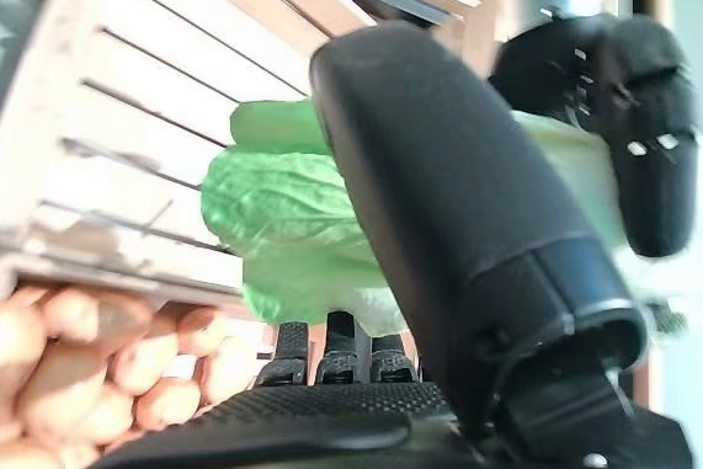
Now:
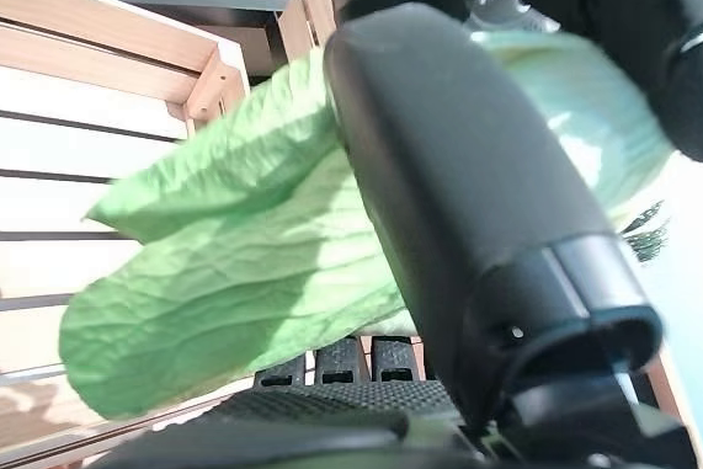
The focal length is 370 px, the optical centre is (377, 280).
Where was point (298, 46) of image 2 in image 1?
hidden
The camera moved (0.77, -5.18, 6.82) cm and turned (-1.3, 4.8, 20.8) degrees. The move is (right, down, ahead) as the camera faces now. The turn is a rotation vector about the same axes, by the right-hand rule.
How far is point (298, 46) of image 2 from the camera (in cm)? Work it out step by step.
In image 1: hidden, so can't triangulate
Estimated depth ≈ 43.7 cm
